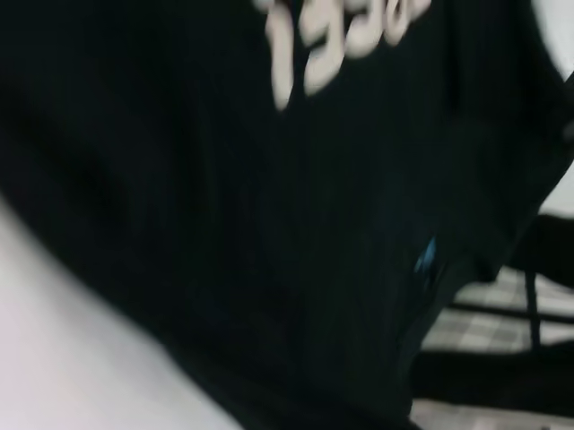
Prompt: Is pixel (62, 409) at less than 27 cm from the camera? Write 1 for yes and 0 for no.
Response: 1

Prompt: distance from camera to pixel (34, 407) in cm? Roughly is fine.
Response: I'd say 15 cm.

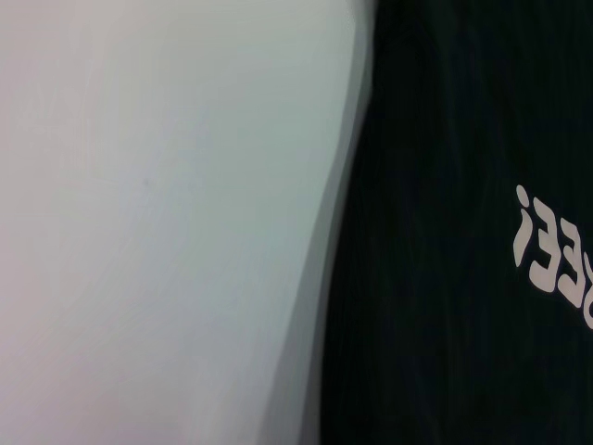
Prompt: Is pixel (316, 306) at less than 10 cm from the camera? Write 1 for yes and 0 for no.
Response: 0

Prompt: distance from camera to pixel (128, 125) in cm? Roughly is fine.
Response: I'd say 15 cm.

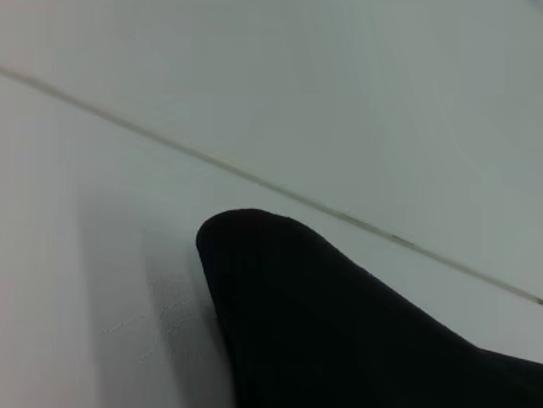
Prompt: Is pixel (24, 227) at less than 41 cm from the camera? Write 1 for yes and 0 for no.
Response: 1

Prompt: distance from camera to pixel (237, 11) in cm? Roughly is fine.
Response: I'd say 43 cm.

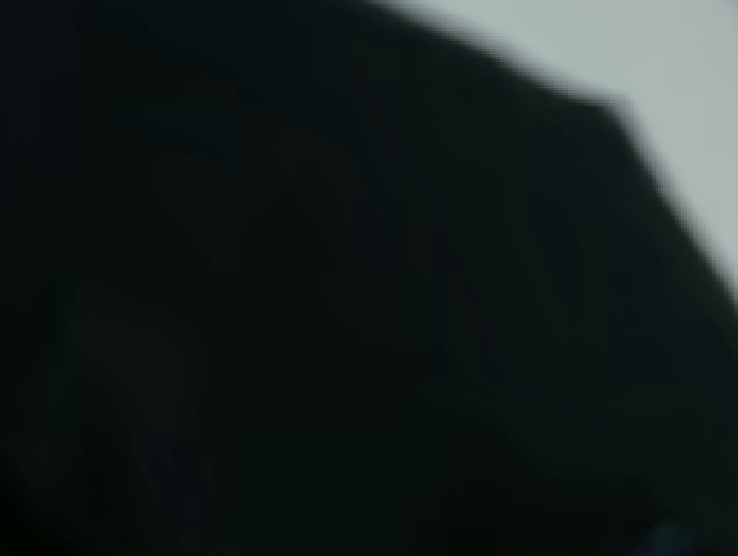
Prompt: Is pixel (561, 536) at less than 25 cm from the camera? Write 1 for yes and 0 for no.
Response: 0

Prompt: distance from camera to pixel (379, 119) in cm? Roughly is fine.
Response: I'd say 53 cm.

